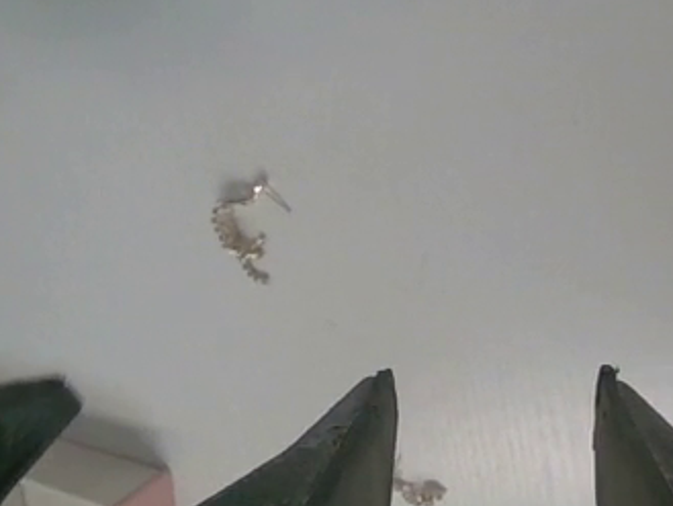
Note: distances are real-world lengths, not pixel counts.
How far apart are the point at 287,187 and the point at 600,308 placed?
109 millimetres

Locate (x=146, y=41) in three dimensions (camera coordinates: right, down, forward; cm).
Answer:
(-6.0, -6.9, 30.9)

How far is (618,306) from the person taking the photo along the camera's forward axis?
0.246 m

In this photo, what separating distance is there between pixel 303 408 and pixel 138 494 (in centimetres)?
8.4

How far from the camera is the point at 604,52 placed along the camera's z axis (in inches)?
8.91

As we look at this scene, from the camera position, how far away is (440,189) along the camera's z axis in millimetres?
266

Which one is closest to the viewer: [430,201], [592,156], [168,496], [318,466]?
[318,466]

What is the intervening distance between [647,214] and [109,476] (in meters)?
0.245

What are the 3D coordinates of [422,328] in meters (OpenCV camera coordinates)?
(0.028, 0.025, 0.285)

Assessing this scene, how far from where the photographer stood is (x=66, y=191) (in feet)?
1.154

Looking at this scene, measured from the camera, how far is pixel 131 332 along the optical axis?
14.08 inches

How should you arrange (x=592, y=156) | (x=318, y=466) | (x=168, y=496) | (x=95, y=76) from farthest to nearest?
1. (x=168, y=496)
2. (x=95, y=76)
3. (x=592, y=156)
4. (x=318, y=466)

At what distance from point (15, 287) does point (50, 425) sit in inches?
6.76

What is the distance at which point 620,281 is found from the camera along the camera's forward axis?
243mm

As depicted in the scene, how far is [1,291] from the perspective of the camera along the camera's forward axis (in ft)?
1.285

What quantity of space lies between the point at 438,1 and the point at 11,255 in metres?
0.216

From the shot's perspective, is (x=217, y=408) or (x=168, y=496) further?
(x=168, y=496)

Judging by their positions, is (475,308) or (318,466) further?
(475,308)

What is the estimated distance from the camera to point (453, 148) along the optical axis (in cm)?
25.9

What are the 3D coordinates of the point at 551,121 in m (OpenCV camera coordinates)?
(0.060, -0.036, 0.240)

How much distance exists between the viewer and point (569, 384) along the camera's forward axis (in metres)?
0.262

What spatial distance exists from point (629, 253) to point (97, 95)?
19.3cm

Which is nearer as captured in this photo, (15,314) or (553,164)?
(553,164)
